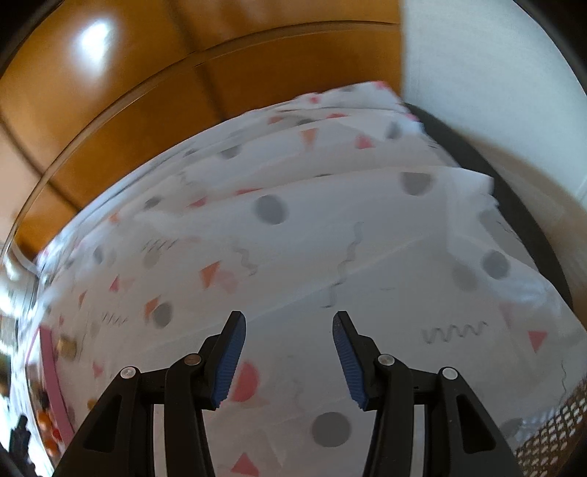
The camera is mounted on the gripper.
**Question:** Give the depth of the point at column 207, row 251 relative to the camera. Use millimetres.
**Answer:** That's 242 millimetres.

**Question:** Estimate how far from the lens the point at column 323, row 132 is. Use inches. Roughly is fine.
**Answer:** It's about 10 inches away.

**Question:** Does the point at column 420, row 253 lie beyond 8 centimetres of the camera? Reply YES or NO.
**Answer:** YES.

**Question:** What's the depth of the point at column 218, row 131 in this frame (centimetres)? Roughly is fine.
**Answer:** 34 centimetres.

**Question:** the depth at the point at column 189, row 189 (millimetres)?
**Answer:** It's roughly 275 millimetres from the lens.

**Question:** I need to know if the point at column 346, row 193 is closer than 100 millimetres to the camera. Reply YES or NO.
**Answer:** NO.

